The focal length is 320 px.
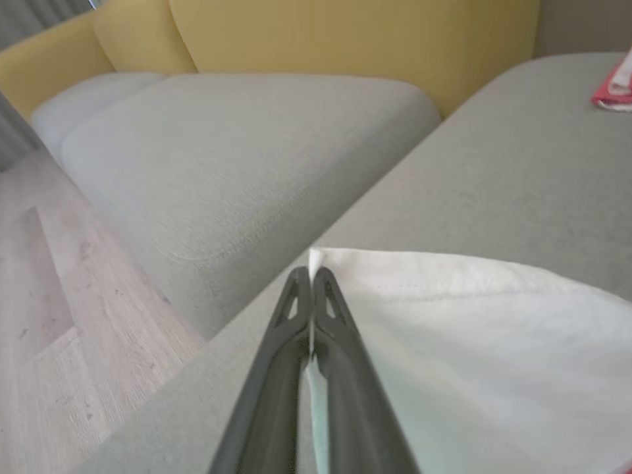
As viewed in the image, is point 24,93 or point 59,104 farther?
point 24,93

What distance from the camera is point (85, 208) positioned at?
4.683ft

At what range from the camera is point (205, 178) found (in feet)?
1.606

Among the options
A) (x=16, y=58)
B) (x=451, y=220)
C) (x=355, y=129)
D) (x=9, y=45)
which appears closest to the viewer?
(x=451, y=220)

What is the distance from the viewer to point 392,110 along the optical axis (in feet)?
1.780

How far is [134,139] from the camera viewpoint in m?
0.726

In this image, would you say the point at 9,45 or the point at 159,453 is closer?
the point at 159,453

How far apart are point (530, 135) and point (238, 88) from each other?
68.2 cm

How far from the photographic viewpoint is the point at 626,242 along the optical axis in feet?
0.672

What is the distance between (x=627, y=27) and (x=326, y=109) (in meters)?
0.608

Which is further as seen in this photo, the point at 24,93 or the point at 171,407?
the point at 24,93

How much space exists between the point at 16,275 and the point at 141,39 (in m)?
1.139

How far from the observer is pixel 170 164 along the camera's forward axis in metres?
0.564

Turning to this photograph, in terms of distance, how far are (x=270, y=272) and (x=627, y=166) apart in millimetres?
365

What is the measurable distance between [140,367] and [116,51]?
1.887 m

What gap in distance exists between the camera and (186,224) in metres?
0.437

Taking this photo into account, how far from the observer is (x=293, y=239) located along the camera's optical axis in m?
0.434

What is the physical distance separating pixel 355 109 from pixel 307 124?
86 mm

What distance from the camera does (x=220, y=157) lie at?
0.523 meters

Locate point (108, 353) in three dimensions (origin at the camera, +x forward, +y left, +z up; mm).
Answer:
(768, 519, -292)

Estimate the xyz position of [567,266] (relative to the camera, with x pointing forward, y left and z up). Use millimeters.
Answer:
(204, -161, -19)

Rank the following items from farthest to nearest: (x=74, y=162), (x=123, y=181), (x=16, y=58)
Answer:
1. (x=16, y=58)
2. (x=74, y=162)
3. (x=123, y=181)

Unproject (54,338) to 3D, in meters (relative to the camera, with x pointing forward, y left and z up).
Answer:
(0.859, 0.738, -0.285)
